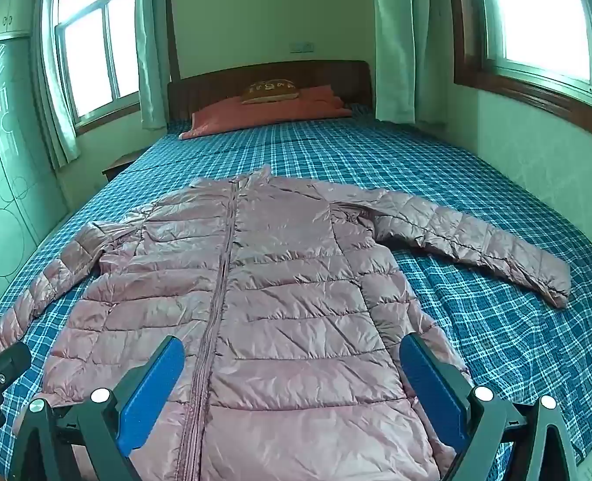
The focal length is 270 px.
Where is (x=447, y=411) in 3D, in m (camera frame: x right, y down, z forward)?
(0.047, 0.052, 0.060)

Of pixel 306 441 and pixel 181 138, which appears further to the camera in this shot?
pixel 181 138

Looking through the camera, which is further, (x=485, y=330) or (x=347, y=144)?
(x=347, y=144)

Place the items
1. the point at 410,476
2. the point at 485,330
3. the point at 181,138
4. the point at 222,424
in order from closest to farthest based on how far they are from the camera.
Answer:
the point at 410,476, the point at 222,424, the point at 485,330, the point at 181,138

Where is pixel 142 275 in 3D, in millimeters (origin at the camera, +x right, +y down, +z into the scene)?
(-249, 52, 378)

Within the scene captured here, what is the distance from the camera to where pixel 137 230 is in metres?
0.51

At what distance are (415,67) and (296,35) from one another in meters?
1.26

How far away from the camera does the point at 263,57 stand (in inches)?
66.99

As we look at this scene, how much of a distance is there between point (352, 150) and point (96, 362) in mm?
904

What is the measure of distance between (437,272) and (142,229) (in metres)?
0.57

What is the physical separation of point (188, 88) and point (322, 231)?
191.0 cm

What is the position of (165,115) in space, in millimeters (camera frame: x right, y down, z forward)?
(-983, -975, 1708)

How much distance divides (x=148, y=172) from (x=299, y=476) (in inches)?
43.55

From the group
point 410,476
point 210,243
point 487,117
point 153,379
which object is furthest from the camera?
point 487,117

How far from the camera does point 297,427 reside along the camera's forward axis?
0.621ft

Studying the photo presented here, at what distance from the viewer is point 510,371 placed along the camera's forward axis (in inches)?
8.45

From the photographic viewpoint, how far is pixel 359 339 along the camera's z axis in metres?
0.28

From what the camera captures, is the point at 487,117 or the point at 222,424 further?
the point at 487,117

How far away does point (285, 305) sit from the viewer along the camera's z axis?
0.33 meters

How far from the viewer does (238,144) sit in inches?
44.46

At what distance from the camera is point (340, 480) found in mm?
140

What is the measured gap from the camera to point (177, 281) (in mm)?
374

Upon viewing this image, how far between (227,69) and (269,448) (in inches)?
86.80
